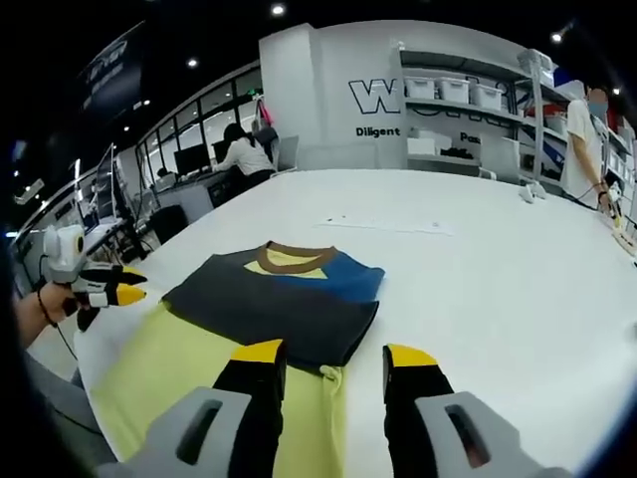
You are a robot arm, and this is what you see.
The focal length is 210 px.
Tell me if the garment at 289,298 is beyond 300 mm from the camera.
no

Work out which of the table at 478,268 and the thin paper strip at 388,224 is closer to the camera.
The table is in front.

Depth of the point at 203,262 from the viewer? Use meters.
Roughly 0.368 m.

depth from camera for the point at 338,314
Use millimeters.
216 mm or so.

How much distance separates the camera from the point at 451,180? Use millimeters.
The point at 451,180 sits about 713 mm away.

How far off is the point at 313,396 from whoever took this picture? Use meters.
The camera is 0.152 m from the point at 313,396.

